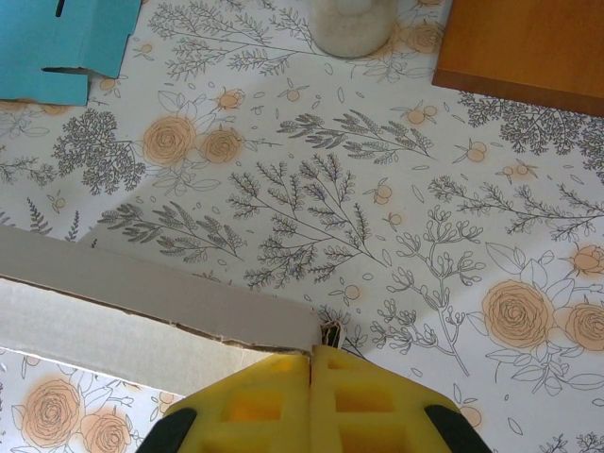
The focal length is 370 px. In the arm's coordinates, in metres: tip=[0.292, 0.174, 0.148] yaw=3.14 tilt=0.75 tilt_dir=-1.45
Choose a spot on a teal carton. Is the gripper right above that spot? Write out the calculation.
Teal carton: pixel (53, 40)
Spot straight below the gripper: (333, 353)
Gap right in the image ~ -0.208 m
Gap up in the image ~ 0.238 m
Image right, in the arm's axes = (cos(yaw), sin(yaw)) = (cos(3.14), sin(3.14)) = (-1.000, 0.002)
Image up, in the arm's axes = (-sin(yaw), cos(yaw)) = (-0.002, -1.000)
Move = gap right * image right + gap up * image up = -0.208 * (-1.000, 0.002) + 0.238 * (-0.002, -1.000) = (0.208, -0.238) m
Target = tip + move = (0.292, 0.174) + (0.208, -0.238) = (0.500, -0.064) m
Distance to move = sqrt(0.208**2 + (-0.238)**2) = 0.316 m
Lined up (within 0.02 m)? 0.316 >= 0.02, so no
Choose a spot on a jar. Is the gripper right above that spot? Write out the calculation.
Jar: pixel (349, 28)
Spot straight below the gripper: (333, 353)
Gap right in the image ~ 0.023 m
Gap up in the image ~ 0.211 m
Image right, in the arm's axes = (cos(yaw), sin(yaw)) = (cos(3.14), sin(3.14)) = (-1.000, 0.002)
Image up, in the arm's axes = (-sin(yaw), cos(yaw)) = (-0.002, -1.000)
Move = gap right * image right + gap up * image up = 0.023 * (-1.000, 0.002) + 0.211 * (-0.002, -1.000) = (-0.023, -0.211) m
Target = tip + move = (0.292, 0.174) + (-0.023, -0.211) = (0.269, -0.037) m
Distance to move = sqrt((-0.023)**2 + (-0.211)**2) = 0.212 m
Lined up (within 0.02 m)? 0.212 >= 0.02, so no
